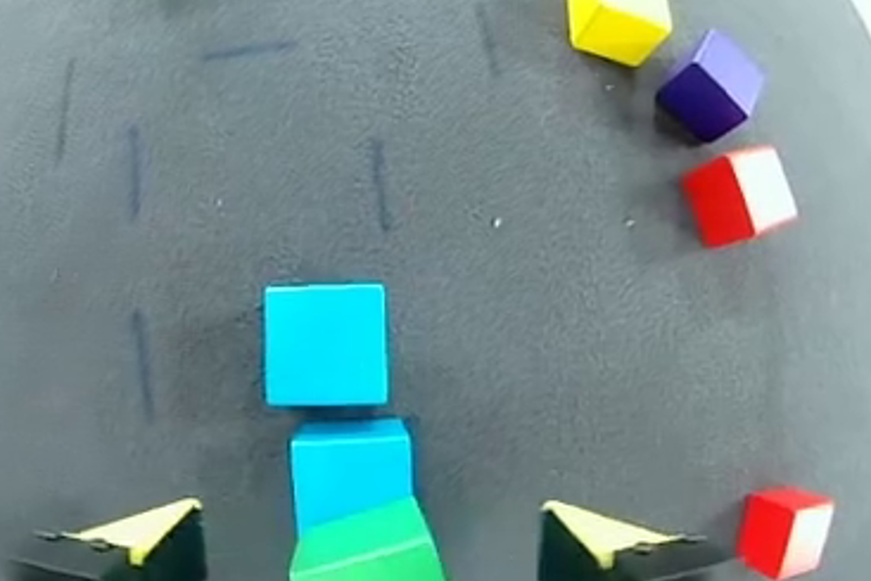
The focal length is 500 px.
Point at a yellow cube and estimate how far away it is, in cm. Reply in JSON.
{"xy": [618, 1], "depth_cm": 13.0}
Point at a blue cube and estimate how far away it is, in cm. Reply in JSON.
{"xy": [323, 328], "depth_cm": 12.3}
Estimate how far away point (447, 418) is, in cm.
15.2
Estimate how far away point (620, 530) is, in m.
0.087
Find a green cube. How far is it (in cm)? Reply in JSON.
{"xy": [364, 575], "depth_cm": 9.2}
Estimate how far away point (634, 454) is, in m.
0.153
